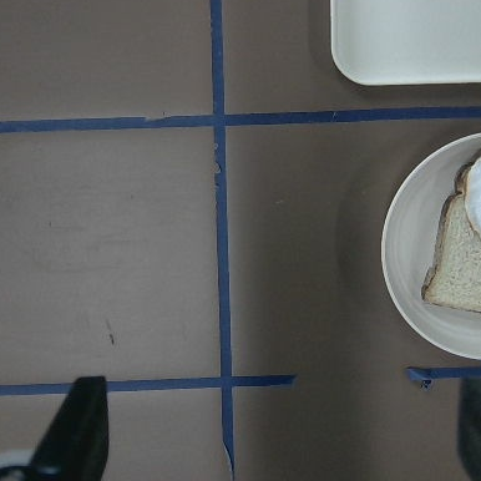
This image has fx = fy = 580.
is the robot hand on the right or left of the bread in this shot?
left
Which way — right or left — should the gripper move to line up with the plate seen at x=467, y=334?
right
